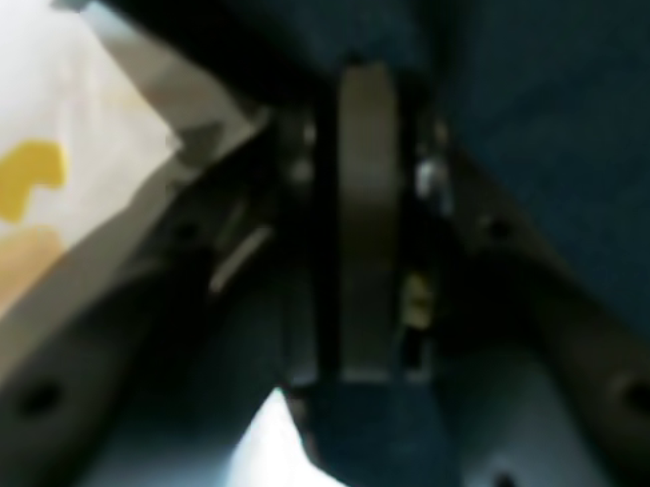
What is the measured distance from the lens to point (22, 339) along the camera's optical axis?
101mm

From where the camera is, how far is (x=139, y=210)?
10.5cm

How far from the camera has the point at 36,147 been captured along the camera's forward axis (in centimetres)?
10.2

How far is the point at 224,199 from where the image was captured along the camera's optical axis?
0.093 meters

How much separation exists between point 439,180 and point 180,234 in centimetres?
3.4

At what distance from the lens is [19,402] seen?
6.6 centimetres

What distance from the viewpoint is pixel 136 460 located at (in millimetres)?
68

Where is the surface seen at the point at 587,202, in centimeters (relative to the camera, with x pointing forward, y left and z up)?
(13.8, -5.1, 0.8)

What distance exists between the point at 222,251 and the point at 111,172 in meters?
0.028

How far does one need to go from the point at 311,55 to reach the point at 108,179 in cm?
3.4

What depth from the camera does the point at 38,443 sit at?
6.2cm

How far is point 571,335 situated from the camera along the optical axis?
0.072 metres

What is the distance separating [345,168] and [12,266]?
0.154 ft

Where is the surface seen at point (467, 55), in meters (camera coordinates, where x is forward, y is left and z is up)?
(0.128, -0.026, 0.034)

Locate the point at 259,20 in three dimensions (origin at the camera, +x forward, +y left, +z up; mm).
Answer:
(103, 9, 33)

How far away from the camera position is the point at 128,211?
0.344 feet

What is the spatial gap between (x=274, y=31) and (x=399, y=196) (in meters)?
0.031
